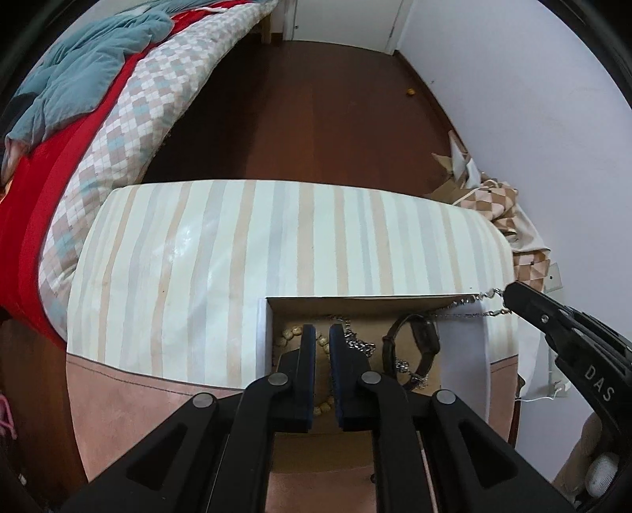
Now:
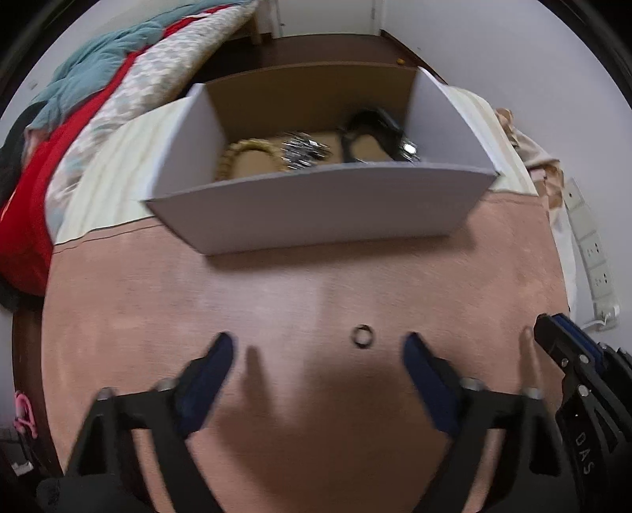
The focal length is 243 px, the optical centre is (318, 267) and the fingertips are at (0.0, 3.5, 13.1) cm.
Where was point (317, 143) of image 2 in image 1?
[364, 345]
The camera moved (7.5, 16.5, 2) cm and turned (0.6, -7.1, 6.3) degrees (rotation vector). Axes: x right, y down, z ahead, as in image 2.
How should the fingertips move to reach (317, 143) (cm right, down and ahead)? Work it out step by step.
In image 1: (364, 345)
Lens distortion: too large to triangulate
Estimated depth ≈ 17.9 cm
Right of the camera ≈ -0.1 cm
Down from the camera ≈ -10.2 cm
From the fingertips = (right, down, depth) − fingertips = (-0.1, -10.2, 17.9) − (0.0, 3.5, 13.1) = (-0.1, -13.7, 4.8) cm
If I closed now, would that point be between the fingertips? no
